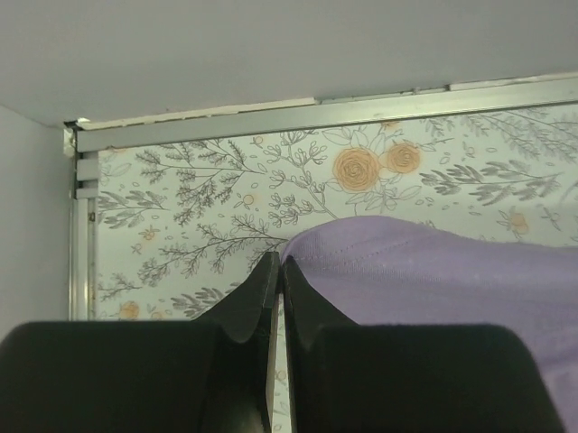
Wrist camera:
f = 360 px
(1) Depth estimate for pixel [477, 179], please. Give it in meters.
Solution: 0.293 m.
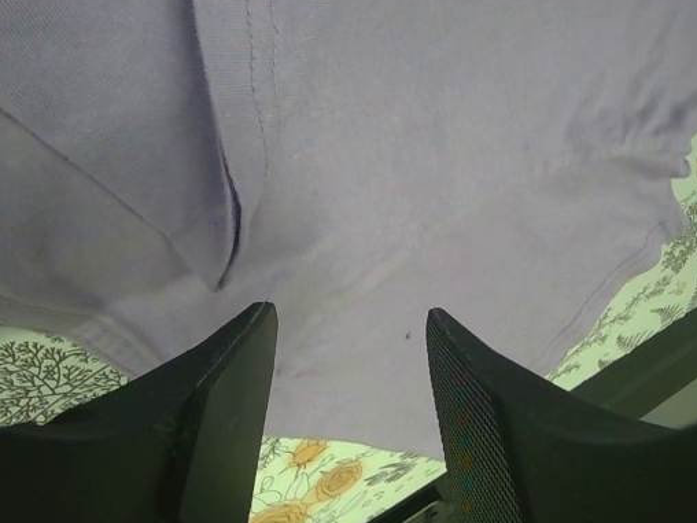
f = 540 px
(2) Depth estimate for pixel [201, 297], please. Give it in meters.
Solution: 0.173 m.
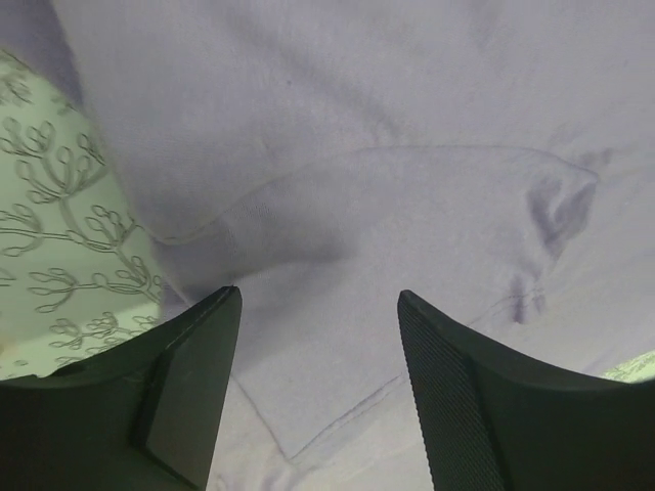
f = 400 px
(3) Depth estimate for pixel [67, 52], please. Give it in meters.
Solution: 0.105 m.
